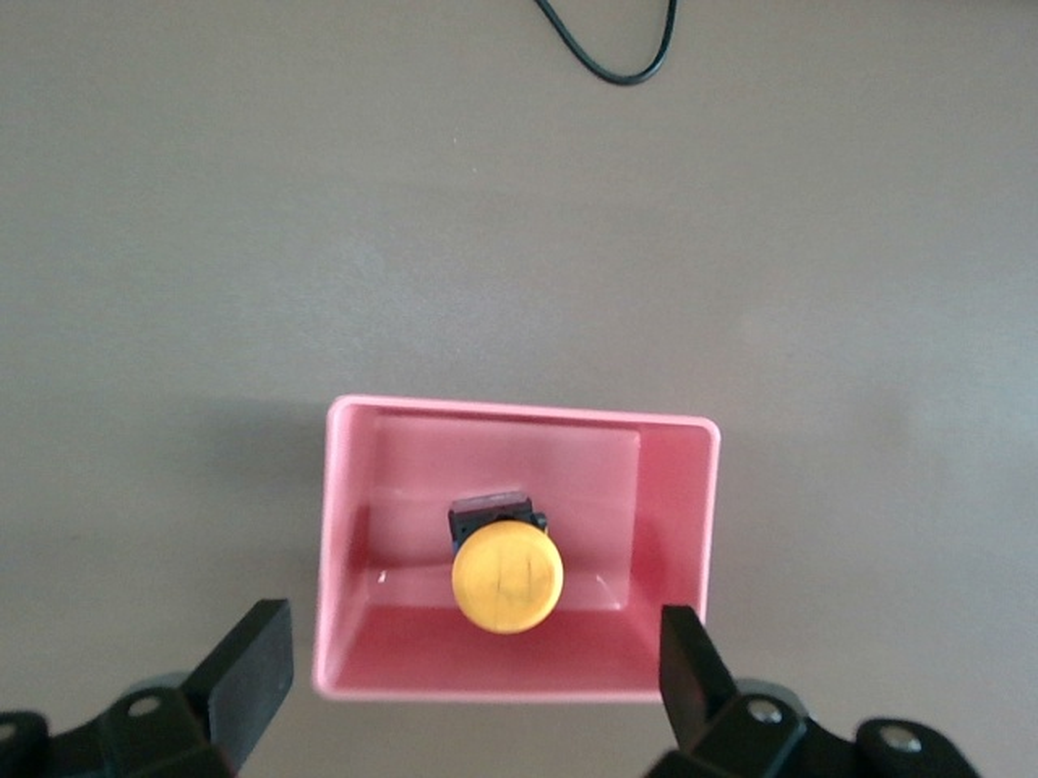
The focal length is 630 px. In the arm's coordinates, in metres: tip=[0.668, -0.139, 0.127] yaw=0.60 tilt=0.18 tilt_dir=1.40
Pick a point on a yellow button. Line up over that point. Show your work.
Yellow button: pixel (505, 577)
Spot straight below the gripper: (472, 569)
Offset right in the picture ≈ 0.011 m
Offset up in the picture ≈ -0.003 m
Picture right, in the arm's axes = (cos(yaw), sin(yaw)) = (cos(0.60), sin(0.60)) = (0.825, 0.565)
Picture up, in the arm's axes = (-sin(yaw), cos(yaw)) = (-0.565, 0.825)
Move = offset right × picture right + offset up × picture up = 0.011 × (0.825, 0.565) + (-0.003) × (-0.565, 0.825) = (0.011, 0.004) m
Goal = tip + move = (0.668, -0.139) + (0.011, 0.004) = (0.679, -0.135) m
Length of the move = √(0.011² + 0.004²) = 0.012 m
Lined up to begin with (within 0.02 m)? 0.012 < 0.02, so yes
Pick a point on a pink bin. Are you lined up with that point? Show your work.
Pink bin: pixel (344, 551)
Spot straight below the gripper: (472, 569)
Offset right in the picture ≈ -0.047 m
Offset up in the picture ≈ 0.000 m
Picture right, in the arm's axes = (cos(yaw), sin(yaw)) = (cos(0.60), sin(0.60)) = (0.825, 0.565)
Picture up, in the arm's axes = (-sin(yaw), cos(yaw)) = (-0.565, 0.825)
Move = offset right × picture right + offset up × picture up = -0.047 × (0.825, 0.565) + 0.000 × (-0.565, 0.825) = (-0.039, -0.027) m
Goal = tip + move = (0.668, -0.139) + (-0.039, -0.027) = (0.629, -0.166) m
Length of the move = √((-0.039)² + (-0.027)²) = 0.047 m
Lined up (within 0.02 m)? 0.047 ≥ 0.02, so no
